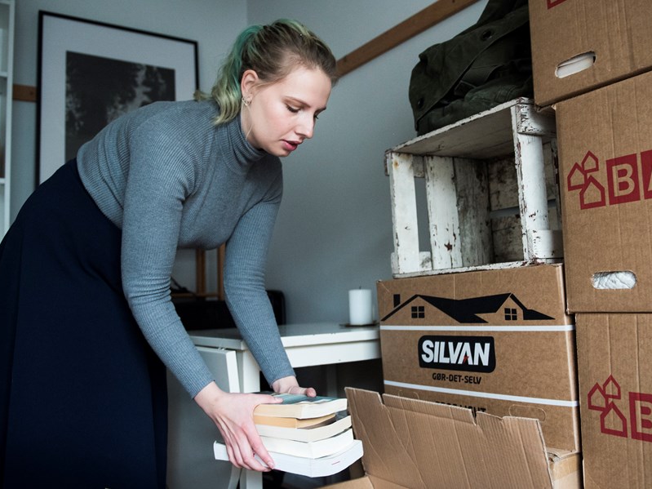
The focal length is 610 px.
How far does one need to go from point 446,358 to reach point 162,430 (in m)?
0.59

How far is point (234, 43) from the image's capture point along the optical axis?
1.15 meters

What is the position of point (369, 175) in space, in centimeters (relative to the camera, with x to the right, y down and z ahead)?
(16, -25, 224)

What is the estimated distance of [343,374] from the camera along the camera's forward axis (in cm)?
215

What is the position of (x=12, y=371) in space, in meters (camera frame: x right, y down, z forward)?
(-0.51, 0.21, 1.04)

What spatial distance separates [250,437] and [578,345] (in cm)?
53

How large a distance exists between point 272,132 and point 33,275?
471 mm

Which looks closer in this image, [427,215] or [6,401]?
[6,401]

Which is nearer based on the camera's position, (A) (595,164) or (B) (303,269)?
(A) (595,164)

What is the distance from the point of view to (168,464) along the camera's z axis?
5.20ft

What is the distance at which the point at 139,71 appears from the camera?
3.00m

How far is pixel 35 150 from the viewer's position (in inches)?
108

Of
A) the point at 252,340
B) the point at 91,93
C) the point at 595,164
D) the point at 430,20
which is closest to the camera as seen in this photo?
the point at 595,164

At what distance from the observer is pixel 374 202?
219cm

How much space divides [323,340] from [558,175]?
63cm

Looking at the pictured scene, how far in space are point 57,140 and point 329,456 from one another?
2.36m

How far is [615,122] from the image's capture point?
0.89 m

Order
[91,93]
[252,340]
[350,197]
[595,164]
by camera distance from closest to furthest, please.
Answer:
[595,164], [252,340], [350,197], [91,93]

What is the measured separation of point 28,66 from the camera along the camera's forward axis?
2805mm

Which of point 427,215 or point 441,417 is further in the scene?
point 427,215

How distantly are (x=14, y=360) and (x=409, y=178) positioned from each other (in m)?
0.88

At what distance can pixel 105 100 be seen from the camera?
2895mm

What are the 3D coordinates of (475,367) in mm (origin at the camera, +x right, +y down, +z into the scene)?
(279, 230, 1124)
